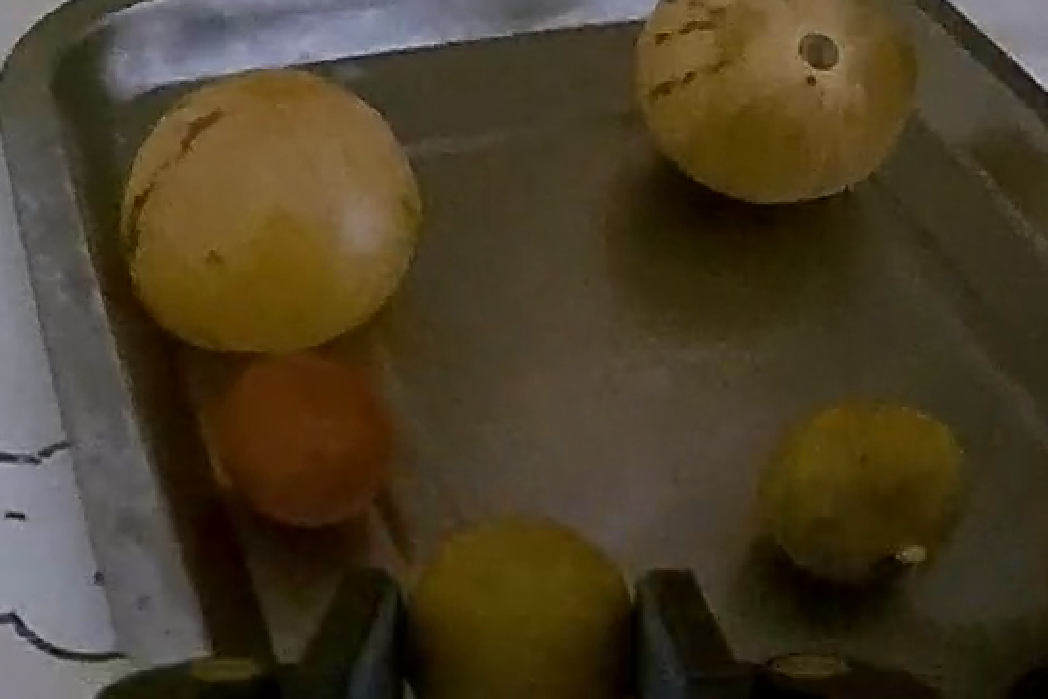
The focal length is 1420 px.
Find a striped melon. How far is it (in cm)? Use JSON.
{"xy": [269, 212], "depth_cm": 20.8}
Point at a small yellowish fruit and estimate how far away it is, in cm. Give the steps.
Location: (858, 494)
Opposite edges: (816, 588), (902, 404)
Apparent span = sqrt((902 - 816)^2 + (588 - 404)^2) = 203 px
Physical span: about 2.9 cm
Depth = focal length * physical span / apparent span = 1420 * 2.9 / 203 = 20.3 cm
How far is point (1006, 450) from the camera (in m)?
0.230
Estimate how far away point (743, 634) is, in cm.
19.7
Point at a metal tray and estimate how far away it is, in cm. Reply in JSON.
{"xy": [71, 164], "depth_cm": 23.8}
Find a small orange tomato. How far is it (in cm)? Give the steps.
Location: (298, 436)
Opposite edges: (209, 453), (390, 432)
Apparent span = sqrt((390 - 209)^2 + (453 - 432)^2) = 182 px
Physical span: about 2.6 cm
Depth = focal length * physical span / apparent span = 1420 * 2.6 / 182 = 20.3 cm
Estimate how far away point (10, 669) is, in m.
0.173
